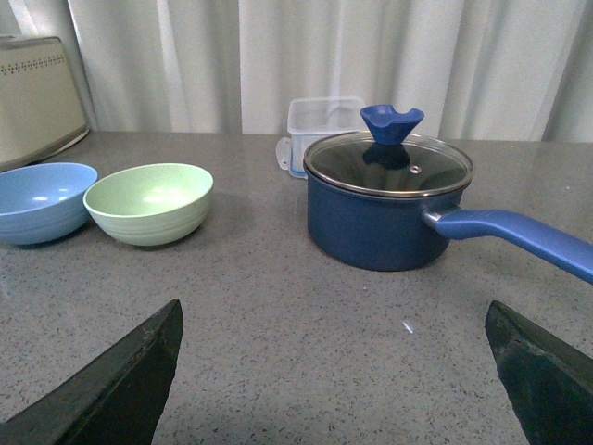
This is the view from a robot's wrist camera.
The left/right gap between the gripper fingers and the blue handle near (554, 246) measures 6 inches right.
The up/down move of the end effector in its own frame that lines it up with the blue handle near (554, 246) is 2 inches down.
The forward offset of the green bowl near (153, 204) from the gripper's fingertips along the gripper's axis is 13 inches.
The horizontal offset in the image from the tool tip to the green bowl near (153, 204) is 7 inches left.
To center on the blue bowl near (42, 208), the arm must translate left.
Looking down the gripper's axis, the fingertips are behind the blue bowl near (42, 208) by 10 inches.
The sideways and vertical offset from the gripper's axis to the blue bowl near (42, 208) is 10 inches left and 4 inches down.
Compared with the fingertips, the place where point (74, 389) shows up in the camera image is lower.
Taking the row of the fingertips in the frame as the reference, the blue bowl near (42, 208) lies above it.
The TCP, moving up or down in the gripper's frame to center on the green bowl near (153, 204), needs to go 5 inches down.
